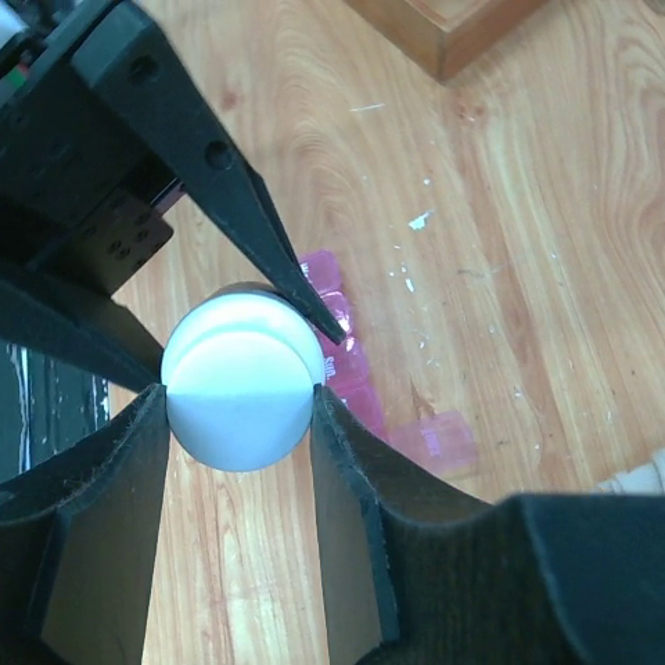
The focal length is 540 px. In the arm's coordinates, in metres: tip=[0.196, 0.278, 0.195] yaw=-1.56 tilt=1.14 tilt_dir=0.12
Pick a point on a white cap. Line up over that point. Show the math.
White cap: at (243, 366)
Going straight down, the gripper lands at: (241, 399)
Error right in the image ≈ 0.004 m
Error up in the image ≈ 0.006 m
Image right, in the arm's axes = (cos(yaw), sin(yaw)) = (cos(-1.56), sin(-1.56)) = (0.011, -1.000)
Image up, in the arm's axes = (-sin(yaw), cos(yaw)) = (1.000, 0.011)
Move = error right * image right + error up * image up = 0.004 * (0.011, -1.000) + 0.006 * (1.000, 0.011) = (0.006, -0.004) m
Target = tip + move = (0.196, 0.278) + (0.006, -0.004) = (0.202, 0.274) m
Length of the move = sqrt(0.006^2 + (-0.004)^2) = 0.007 m
Lined up before the move (within 0.02 m)? 0.007 < 0.02, so yes
